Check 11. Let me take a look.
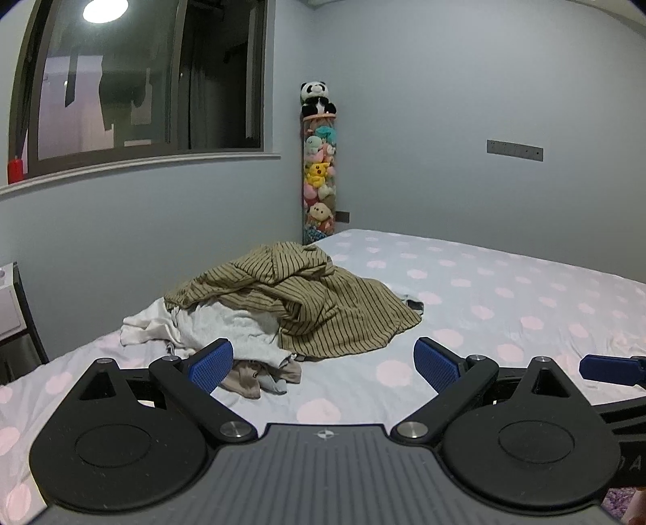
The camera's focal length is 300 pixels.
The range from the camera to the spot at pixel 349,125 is 2.18 meters.
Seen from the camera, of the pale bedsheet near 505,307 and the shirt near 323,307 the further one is the pale bedsheet.
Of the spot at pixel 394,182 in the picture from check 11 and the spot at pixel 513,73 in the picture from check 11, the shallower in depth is the spot at pixel 513,73 in the picture from check 11.
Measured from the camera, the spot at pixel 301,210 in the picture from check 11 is 2.43 meters away.
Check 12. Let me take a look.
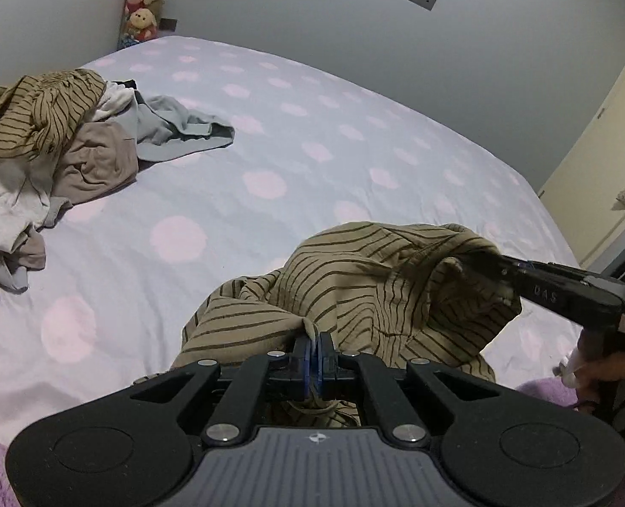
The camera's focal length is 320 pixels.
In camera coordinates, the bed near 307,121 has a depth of 0.61 meters.
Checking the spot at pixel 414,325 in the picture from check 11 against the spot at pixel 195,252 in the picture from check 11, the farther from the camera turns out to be the spot at pixel 195,252 in the picture from check 11.
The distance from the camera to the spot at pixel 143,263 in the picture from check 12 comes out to 0.27 meters.
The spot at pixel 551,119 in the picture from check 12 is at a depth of 1.37 meters.
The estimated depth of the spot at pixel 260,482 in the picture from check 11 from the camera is 0.04 meters.
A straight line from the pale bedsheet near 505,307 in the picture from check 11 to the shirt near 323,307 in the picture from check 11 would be 0.50 meters long.
